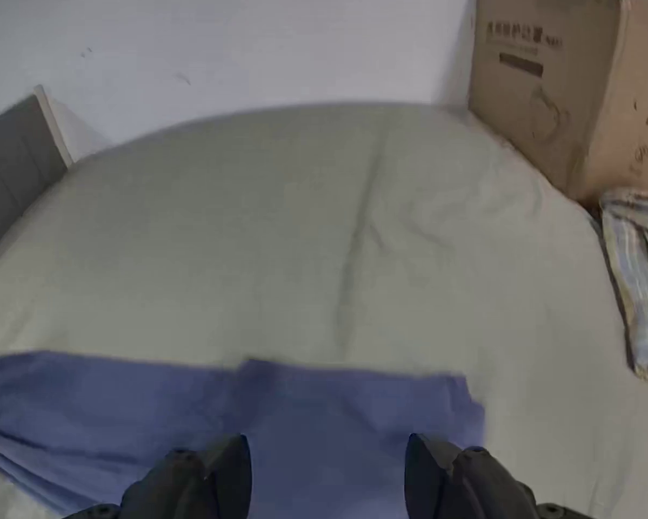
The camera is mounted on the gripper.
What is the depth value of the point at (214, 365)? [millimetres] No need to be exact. It's roughly 247 millimetres from the lens.
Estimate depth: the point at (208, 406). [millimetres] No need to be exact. I'd say 216 millimetres.
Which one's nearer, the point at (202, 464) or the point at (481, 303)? The point at (202, 464) sits closer.
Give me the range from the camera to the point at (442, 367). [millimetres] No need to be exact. About 232 millimetres from the camera.
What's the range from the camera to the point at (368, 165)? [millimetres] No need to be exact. Somewhere near 520 millimetres.
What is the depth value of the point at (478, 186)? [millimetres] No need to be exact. About 463 millimetres.
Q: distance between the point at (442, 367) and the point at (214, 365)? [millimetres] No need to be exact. They're about 198 millimetres apart.
